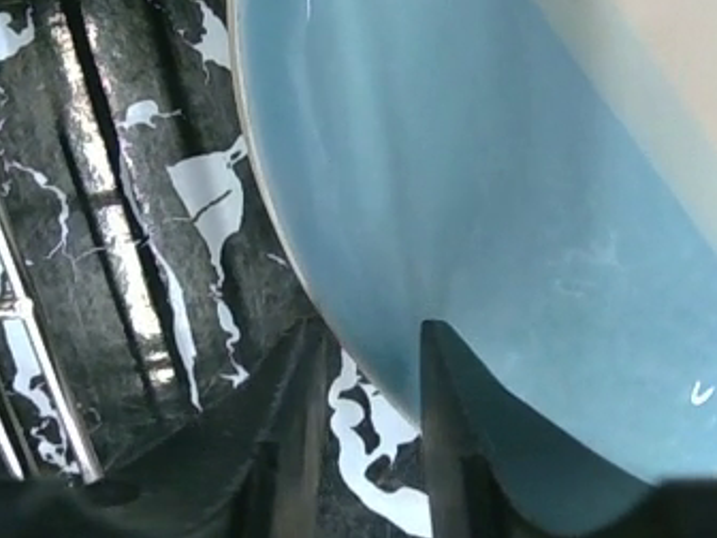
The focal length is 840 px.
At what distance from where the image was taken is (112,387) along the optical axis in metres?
0.18

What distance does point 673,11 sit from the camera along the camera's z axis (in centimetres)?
13.8

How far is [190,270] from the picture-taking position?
0.559 ft

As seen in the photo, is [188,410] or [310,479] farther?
[188,410]

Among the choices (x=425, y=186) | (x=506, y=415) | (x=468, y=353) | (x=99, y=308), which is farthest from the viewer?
(x=99, y=308)

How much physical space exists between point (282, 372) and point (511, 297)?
58 mm

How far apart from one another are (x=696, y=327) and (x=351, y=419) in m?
0.07

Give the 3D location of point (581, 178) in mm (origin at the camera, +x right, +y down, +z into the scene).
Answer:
(40, -16, 149)

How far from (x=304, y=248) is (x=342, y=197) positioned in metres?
0.01

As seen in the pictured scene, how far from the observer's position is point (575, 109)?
14.5 cm

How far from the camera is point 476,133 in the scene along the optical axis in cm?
14.5

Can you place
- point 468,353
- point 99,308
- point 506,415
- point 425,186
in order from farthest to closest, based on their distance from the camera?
1. point 99,308
2. point 425,186
3. point 468,353
4. point 506,415

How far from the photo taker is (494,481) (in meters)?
0.08

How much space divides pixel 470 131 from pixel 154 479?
0.09 m

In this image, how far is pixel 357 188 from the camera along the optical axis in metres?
0.15

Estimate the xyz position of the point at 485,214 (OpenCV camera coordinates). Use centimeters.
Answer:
(2.3, -1.0, 15.0)

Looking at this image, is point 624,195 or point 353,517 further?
point 353,517

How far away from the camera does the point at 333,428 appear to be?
185 mm

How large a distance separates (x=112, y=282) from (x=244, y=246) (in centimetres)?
2.9

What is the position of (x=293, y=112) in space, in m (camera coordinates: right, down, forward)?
(-0.011, -0.026, 0.140)

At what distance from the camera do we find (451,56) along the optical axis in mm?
141

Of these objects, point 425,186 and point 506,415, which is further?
point 425,186
